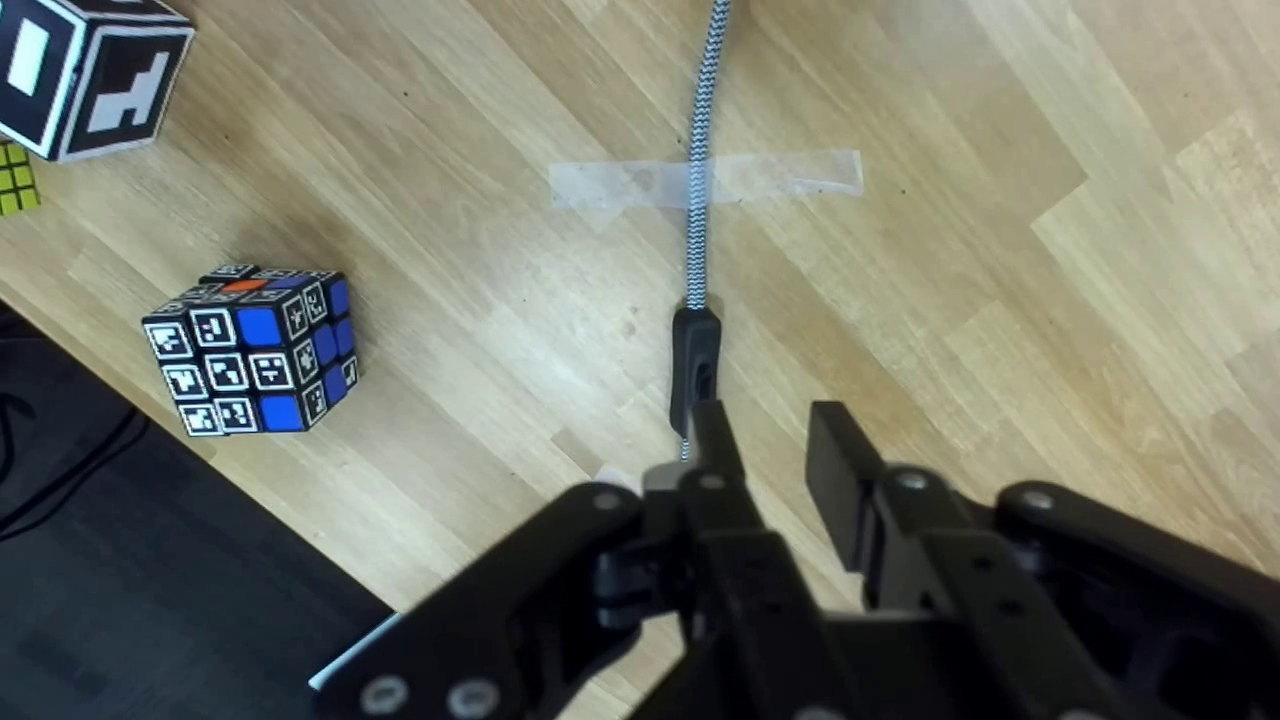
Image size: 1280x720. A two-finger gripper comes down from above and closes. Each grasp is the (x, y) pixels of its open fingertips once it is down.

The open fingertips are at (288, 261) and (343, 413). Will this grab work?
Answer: Yes

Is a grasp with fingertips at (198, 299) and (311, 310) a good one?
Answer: No

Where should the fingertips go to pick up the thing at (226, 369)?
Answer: [[159, 291], [354, 321]]

